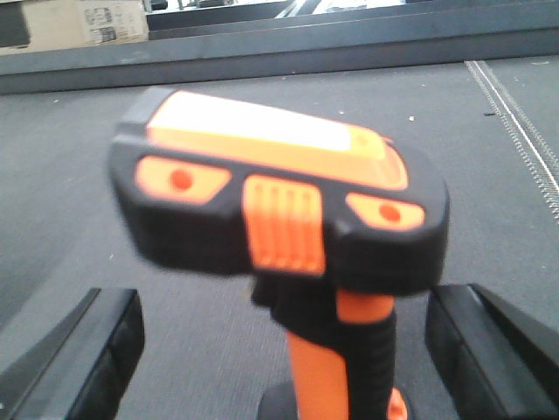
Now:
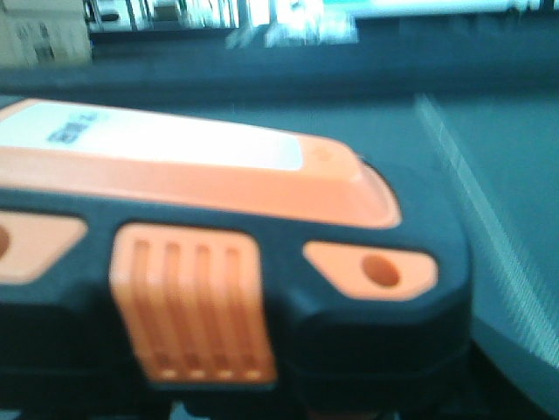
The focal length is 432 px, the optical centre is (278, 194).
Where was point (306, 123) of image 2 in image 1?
[355, 90]
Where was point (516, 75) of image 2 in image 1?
out of view
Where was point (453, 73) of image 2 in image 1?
[508, 33]
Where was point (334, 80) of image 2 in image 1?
[384, 46]
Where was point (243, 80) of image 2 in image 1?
[293, 50]
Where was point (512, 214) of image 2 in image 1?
out of view
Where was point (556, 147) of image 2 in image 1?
out of view
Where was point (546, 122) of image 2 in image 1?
out of view
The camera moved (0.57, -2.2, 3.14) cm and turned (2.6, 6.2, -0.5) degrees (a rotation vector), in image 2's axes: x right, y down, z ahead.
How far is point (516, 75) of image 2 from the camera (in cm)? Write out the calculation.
In image 1: out of view, so can't triangulate
Depth: about 68.5 cm
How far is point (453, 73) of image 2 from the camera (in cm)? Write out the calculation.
In image 1: (508, 33)
Lens distortion: small
With the camera's turn undone = (508, 33) rotated by (-2.6, -6.2, 0.5) degrees = (449, 64)
Parallax in y = 64 - 73 = -9 px, too small to triangulate
Depth: about 68.9 cm
